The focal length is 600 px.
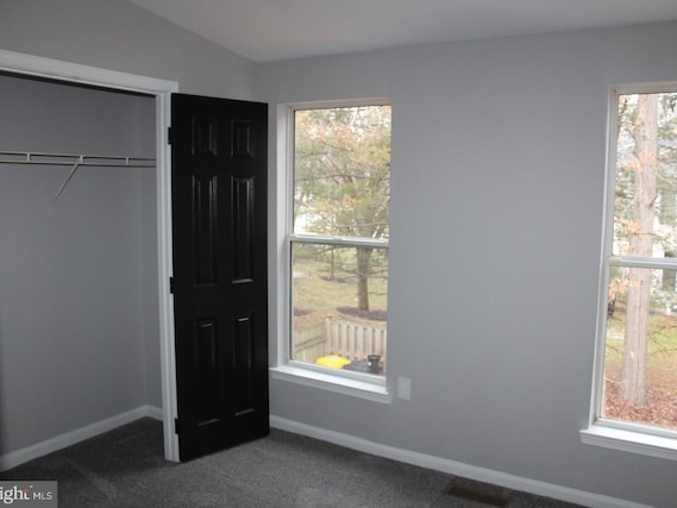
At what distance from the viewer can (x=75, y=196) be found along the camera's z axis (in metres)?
3.80

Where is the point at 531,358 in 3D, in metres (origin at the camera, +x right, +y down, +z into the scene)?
(1.02, 0.55, 3.16)

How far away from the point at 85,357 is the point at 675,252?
3.51 meters

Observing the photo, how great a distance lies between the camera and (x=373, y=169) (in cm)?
371

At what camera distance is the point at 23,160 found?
11.5 ft

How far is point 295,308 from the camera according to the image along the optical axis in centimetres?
412

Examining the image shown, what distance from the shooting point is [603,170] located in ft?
9.55

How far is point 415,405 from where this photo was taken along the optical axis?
354 cm

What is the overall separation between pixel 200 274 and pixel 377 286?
1.08 metres

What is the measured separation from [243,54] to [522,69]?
5.77 ft

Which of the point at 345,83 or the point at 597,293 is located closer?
the point at 597,293

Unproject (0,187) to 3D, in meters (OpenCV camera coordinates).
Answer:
(-1.88, -0.37, 3.41)

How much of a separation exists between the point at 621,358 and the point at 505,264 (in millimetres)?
752

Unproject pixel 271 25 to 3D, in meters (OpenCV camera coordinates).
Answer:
(-0.36, -1.24, 3.29)

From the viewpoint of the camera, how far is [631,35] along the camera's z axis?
2761mm

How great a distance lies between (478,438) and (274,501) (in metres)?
1.17

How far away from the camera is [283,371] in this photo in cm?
405

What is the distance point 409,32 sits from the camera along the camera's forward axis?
124 inches

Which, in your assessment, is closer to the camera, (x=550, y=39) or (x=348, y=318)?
(x=550, y=39)

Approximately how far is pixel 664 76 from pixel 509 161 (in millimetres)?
797

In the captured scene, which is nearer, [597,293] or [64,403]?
[597,293]
